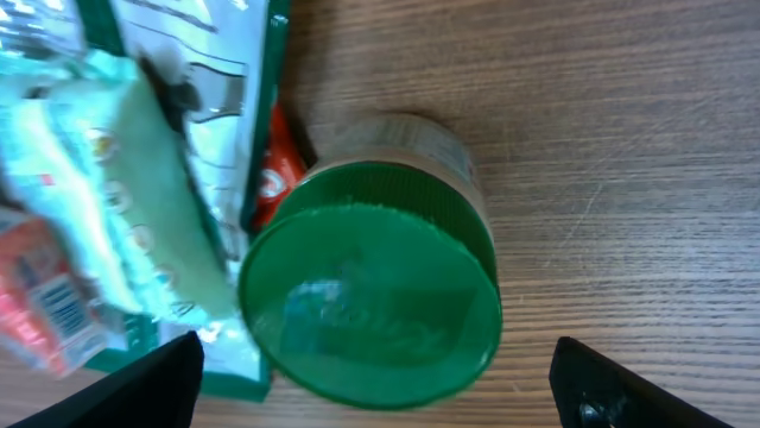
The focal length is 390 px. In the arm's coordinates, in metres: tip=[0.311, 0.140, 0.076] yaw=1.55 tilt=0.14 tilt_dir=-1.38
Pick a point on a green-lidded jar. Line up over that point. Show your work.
Green-lidded jar: pixel (367, 297)
Going straight down, the gripper lands at: (376, 346)
Offset right in the picture ≈ -0.002 m
Offset up in the picture ≈ 0.015 m
Picture right, in the arm's axes = (cos(yaw), sin(yaw)) = (cos(1.55), sin(1.55)) = (0.021, 1.000)
Picture up, in the arm's axes = (-sin(yaw), cos(yaw)) = (-1.000, 0.021)
Move = offset right · picture right + offset up · picture up = -0.002 · (0.021, 1.000) + 0.015 · (-1.000, 0.021) = (-0.015, -0.002) m
Goal = tip + move = (0.311, 0.140) + (-0.015, -0.002) = (0.296, 0.138) m
Distance to move = √((-0.015)² + (-0.002)²) = 0.015 m
Lined up before moving (within 0.02 m)? 0.015 < 0.02, so yes
